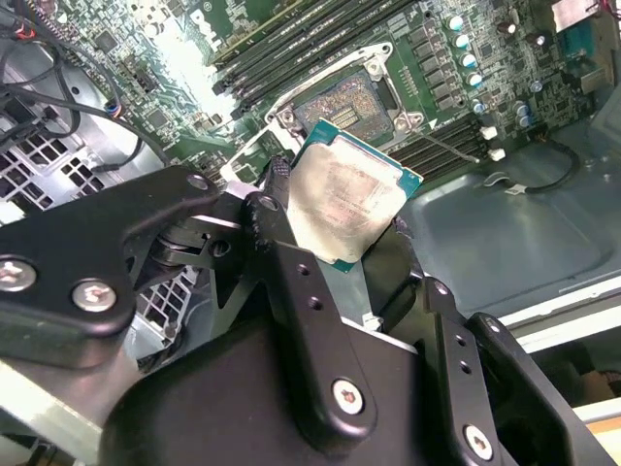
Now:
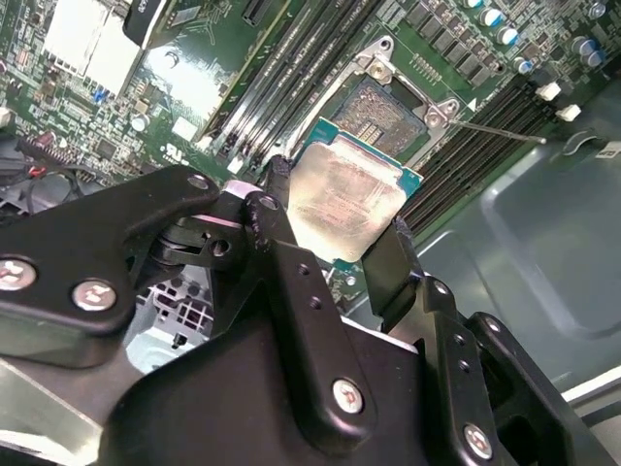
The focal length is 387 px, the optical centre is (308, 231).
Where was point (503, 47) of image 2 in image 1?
[468, 86]
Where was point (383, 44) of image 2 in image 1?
[384, 48]
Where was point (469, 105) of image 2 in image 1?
[430, 122]
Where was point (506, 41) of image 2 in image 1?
[471, 83]
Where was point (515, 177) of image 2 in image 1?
[444, 193]
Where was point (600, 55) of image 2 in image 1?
[528, 120]
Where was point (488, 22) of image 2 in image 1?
[464, 64]
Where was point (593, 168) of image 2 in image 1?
[501, 201]
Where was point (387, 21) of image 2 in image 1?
[393, 31]
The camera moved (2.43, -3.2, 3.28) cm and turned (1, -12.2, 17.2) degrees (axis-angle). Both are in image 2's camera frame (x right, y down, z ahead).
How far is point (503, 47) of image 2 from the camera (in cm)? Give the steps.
Match in image 1: (468, 86)
Lens distortion: small
With the camera's turn undone = (468, 86) rotated by (-1, 12.2, -17.2) degrees = (515, 21)
Parallax in y = 21 - 47 = -26 px
Pixels from centre = 21 - 231 = -210 px
Depth = (focal length * move down - pixels from centre * move ahead) / parallax = (387 * (-3.2) - (-210) * 3.28) / (-26) = (-1238.4 - (-688.8)) / (-26) = -549.6 / (-26) = 21.1 cm
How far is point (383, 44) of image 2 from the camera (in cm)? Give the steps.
Match in image 1: (384, 48)
Lens distortion: small
With the camera's turn undone = (384, 48) rotated by (-1, 12.2, -17.2) degrees = (411, 20)
Parallax in x = 411 - 383 = 28 px
Pixels from centre = 411 - 308 = 103 px
Depth = (focal length * move right - pixels from centre * move ahead) / parallax = (387 * 2.43 - 103 * 3.28) / 28 = (940.41 - 337.84) / 28 = 602.57 / 28 = 21.5 cm
